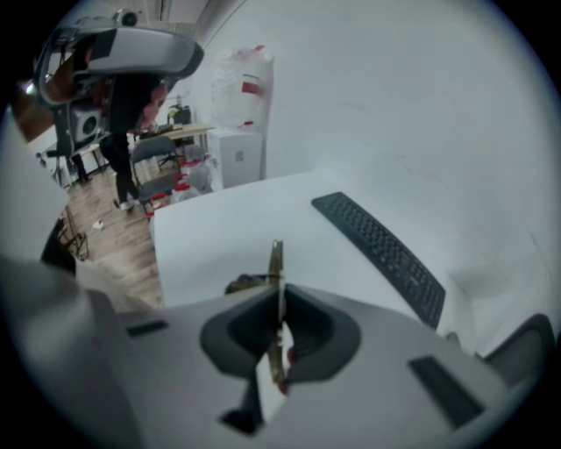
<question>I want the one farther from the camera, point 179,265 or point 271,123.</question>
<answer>point 271,123</answer>
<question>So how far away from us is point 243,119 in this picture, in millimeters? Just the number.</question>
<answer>676</answer>
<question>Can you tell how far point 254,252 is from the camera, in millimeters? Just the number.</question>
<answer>236</answer>
